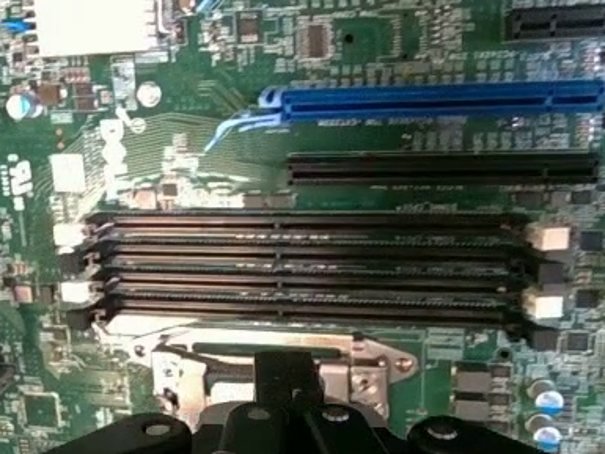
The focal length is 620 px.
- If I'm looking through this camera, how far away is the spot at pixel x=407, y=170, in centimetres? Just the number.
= 18.9
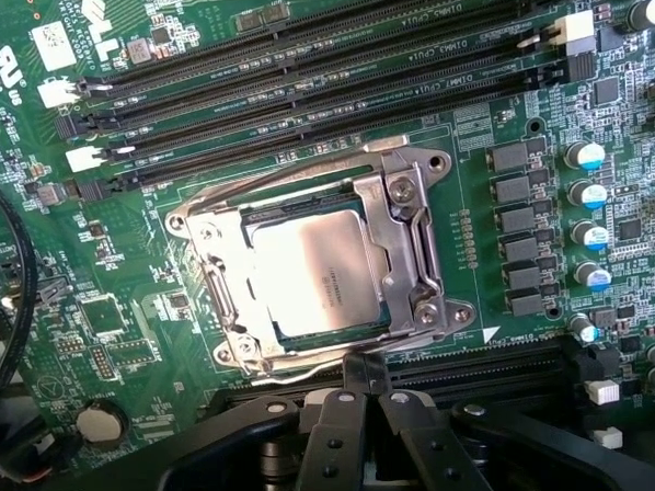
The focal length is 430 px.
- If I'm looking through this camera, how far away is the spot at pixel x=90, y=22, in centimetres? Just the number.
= 14.1
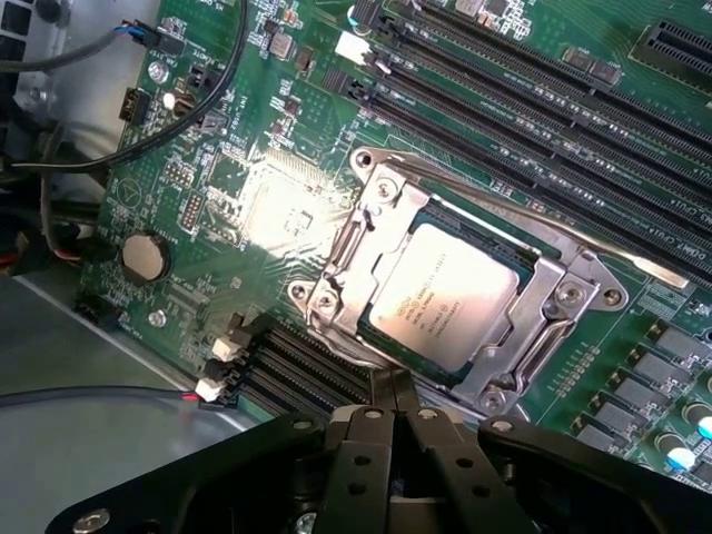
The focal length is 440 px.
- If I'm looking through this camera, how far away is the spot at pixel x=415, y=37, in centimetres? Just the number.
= 13.8
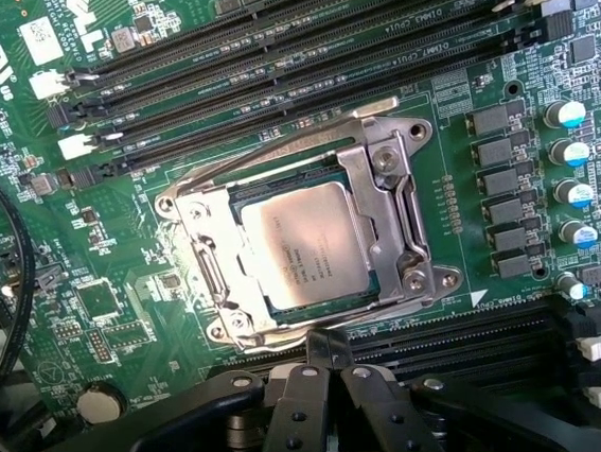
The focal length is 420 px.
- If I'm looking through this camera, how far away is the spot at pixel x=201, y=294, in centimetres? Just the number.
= 16.7
